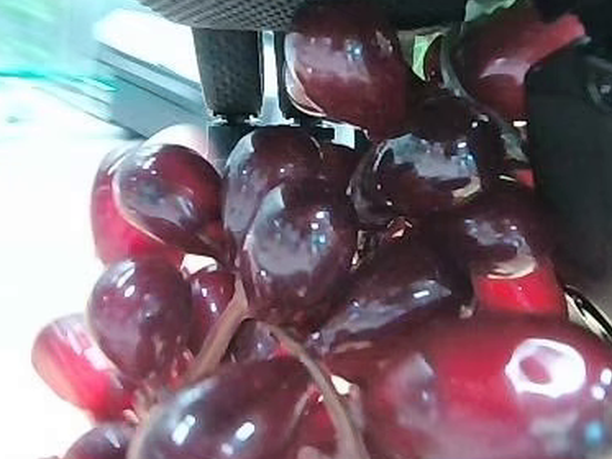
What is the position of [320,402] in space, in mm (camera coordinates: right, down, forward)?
(2, 26, 78)

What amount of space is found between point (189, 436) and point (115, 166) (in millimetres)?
46

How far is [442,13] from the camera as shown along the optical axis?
7.7 centimetres

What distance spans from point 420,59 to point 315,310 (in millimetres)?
60

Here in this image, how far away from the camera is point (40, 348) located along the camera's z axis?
105mm

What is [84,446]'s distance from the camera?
0.087 metres

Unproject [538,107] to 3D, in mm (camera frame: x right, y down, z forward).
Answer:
(33, -17, 67)

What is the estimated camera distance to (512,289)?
0.077 m

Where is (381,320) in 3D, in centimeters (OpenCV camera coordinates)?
(1.1, 1.3, 7.4)

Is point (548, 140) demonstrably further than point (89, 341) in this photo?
No

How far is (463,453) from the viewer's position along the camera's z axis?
0.219 ft

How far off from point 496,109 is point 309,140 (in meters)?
0.035

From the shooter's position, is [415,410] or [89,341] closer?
[415,410]

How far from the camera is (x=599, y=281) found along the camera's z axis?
0.252 feet

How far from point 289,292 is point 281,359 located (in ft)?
0.035

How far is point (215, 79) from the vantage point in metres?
0.117

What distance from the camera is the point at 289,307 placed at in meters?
0.078

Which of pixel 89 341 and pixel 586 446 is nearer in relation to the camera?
pixel 586 446

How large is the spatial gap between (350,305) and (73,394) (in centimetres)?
5.9

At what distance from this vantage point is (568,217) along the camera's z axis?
7.4 cm

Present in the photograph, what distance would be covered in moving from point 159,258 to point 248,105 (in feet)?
0.162
